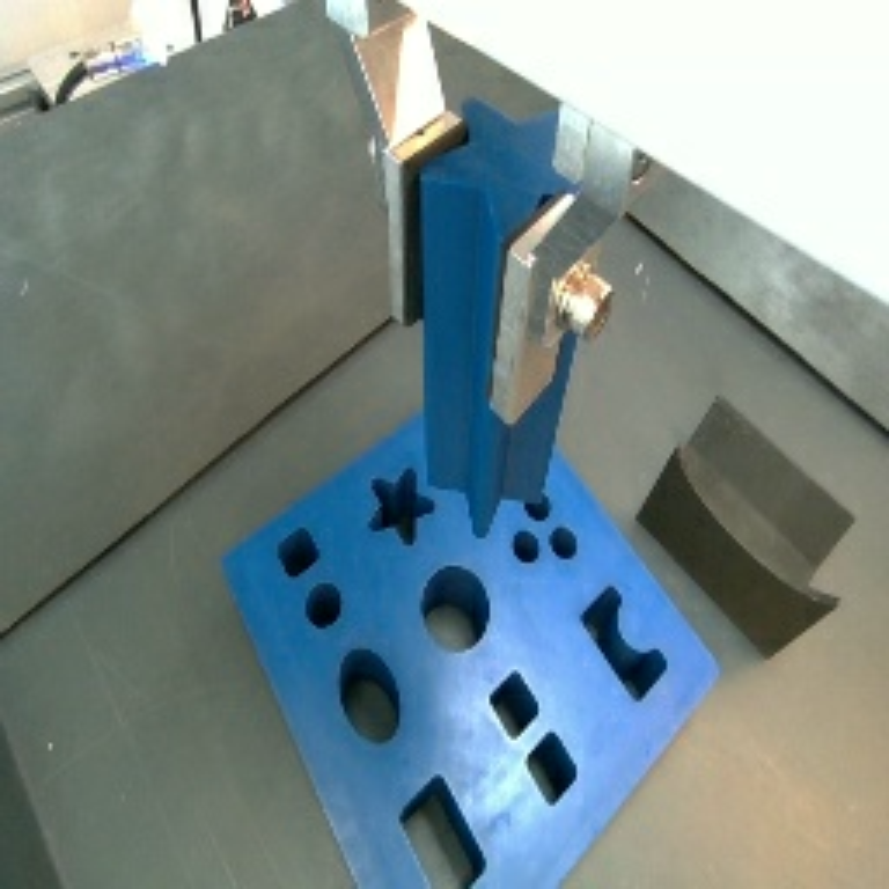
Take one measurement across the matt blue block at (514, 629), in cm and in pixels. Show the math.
Real span ~ 22.5 cm
Edge pixels: (314, 775), (626, 548)
Span in pixels = sqrt((626 - 314)**2 + (775 - 548)**2) = 386 px
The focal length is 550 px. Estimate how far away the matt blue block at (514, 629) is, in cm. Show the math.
Depth = focal length * real span / span in pixels = 550 * 22.5 / 386 = 32.1 cm
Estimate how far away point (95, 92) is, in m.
0.37
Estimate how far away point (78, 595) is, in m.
0.38
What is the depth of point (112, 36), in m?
0.62
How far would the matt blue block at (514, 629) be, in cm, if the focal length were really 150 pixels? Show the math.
Depth = focal length * real span / span in pixels = 150 * 22.5 / 386 = 8.7 cm
